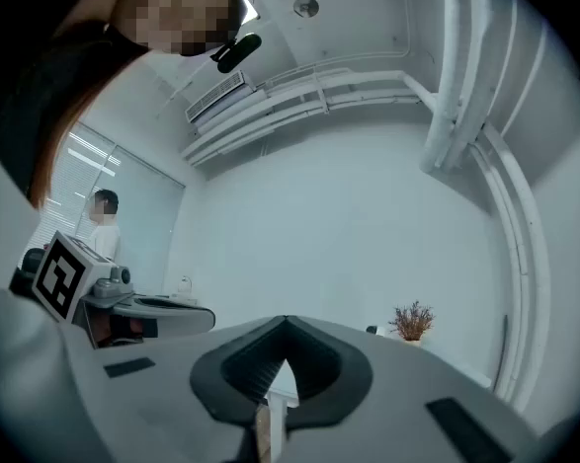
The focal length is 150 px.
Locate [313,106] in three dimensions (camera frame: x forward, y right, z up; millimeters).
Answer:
(1215, 231, 1217)

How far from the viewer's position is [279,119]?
4.531 ft

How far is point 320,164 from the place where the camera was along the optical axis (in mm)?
1365

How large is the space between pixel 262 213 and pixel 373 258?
3.450 ft

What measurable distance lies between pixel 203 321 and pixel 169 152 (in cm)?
243.6

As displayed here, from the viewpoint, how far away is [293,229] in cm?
125.4

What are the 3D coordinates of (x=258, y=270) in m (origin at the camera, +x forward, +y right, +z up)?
(1.269, -0.278, -0.338)

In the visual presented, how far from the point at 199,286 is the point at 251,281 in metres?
0.793

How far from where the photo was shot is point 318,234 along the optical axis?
3.779ft

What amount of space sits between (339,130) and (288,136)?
63.0 cm

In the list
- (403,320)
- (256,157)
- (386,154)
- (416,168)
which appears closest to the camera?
(403,320)

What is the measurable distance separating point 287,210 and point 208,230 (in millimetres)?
1074

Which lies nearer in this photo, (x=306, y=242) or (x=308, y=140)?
(x=306, y=242)

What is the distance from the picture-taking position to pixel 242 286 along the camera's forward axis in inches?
50.38

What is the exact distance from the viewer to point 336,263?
3.369ft

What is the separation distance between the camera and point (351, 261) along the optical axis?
3.252ft

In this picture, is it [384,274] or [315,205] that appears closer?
[384,274]

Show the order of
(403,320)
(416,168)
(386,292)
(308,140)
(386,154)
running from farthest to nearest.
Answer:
(308,140)
(386,154)
(416,168)
(386,292)
(403,320)

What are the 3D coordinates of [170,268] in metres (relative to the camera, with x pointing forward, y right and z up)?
(1.485, -1.445, -0.425)

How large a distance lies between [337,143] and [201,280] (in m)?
2.111

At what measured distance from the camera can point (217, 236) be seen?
64.08 inches

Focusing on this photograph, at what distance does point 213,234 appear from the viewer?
1672 mm
